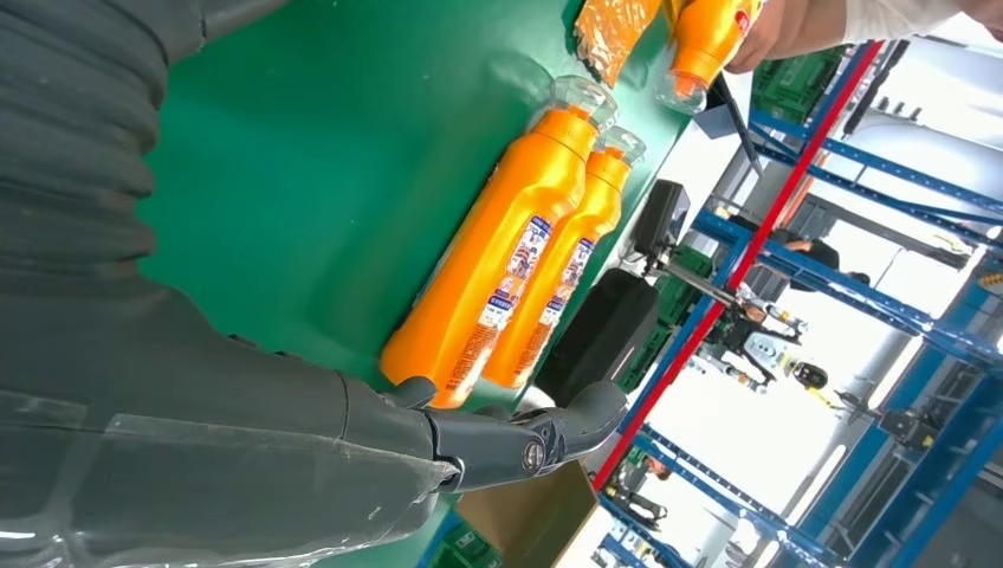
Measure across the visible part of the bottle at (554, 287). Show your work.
Real size ≈ 29.2 cm
Edge pixels: (505, 386), (631, 134)
Size in pixels = √((631 − 505)² + (386 − 134)²) = 282 px
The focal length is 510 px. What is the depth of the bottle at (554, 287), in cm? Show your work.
Depth = focal length × real size / size in pixels = 510 × 29.2 / 282 = 52.8 cm
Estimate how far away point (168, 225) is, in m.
0.240
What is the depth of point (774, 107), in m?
2.349
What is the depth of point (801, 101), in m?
2.302
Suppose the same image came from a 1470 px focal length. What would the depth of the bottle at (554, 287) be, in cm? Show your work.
Depth = focal length × real size / size in pixels = 1470 × 29.2 / 282 = 152.2 cm
